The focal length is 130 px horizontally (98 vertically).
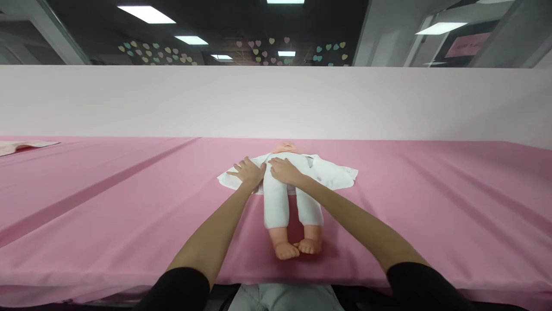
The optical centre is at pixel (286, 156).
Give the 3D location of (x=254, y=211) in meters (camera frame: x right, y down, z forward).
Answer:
(-0.083, 0.190, 0.349)

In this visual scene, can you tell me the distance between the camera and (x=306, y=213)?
0.301 meters

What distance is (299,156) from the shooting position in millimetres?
525

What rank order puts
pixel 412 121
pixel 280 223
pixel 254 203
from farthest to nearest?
pixel 412 121 > pixel 254 203 > pixel 280 223

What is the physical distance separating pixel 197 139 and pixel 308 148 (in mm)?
685

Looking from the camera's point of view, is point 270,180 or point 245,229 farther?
point 270,180

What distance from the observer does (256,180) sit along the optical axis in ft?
1.246

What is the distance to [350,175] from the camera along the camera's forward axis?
480 mm

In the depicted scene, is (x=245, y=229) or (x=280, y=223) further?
(x=245, y=229)

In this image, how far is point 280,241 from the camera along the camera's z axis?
0.245 metres

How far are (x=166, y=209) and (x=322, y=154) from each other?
617mm

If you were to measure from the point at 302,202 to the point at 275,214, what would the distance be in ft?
0.233

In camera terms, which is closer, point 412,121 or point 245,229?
point 245,229

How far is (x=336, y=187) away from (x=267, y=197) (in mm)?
244

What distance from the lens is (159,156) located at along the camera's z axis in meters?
0.640

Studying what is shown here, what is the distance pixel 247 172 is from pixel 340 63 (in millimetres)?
2300

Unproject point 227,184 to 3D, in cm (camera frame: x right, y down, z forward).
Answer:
(-18.8, 11.9, 42.8)

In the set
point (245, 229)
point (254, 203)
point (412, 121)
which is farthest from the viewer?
point (412, 121)

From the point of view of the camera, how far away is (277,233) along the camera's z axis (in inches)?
10.20

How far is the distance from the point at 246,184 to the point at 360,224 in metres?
0.275

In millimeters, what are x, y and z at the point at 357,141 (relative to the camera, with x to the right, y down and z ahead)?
(373, -98, 702)

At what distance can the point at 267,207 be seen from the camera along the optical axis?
0.312 m

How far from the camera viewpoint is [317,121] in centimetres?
69.1
